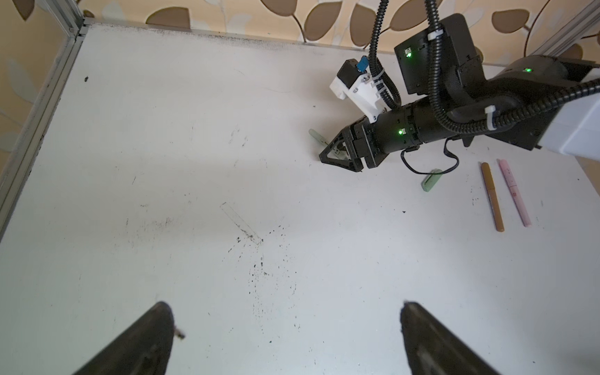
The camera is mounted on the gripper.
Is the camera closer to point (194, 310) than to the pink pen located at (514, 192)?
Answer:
Yes
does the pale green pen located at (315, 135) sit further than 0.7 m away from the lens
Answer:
No
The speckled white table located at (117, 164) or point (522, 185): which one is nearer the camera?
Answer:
speckled white table located at (117, 164)
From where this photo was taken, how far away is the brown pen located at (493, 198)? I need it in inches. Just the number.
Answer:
18.6
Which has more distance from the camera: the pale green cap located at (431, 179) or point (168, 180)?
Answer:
pale green cap located at (431, 179)
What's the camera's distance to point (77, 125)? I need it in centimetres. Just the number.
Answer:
37.1
